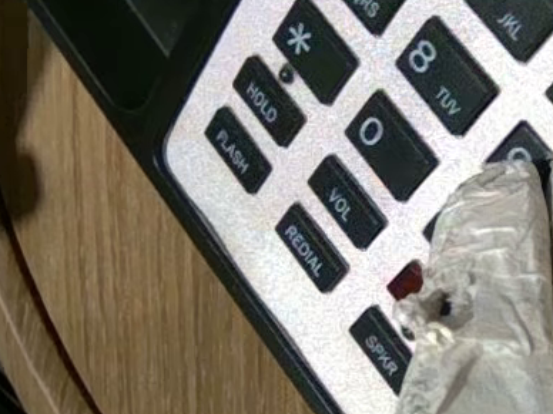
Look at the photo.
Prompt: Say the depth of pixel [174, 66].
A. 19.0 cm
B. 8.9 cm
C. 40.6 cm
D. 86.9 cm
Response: A

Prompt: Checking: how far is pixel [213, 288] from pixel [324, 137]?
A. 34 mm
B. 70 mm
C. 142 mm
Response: B

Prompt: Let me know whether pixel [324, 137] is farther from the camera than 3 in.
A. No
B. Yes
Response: B

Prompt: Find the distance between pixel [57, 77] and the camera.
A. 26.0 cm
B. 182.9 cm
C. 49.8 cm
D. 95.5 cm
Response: A

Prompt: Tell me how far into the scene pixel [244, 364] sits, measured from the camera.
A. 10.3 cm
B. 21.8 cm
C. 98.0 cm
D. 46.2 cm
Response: B

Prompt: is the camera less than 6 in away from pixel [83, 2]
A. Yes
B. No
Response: B

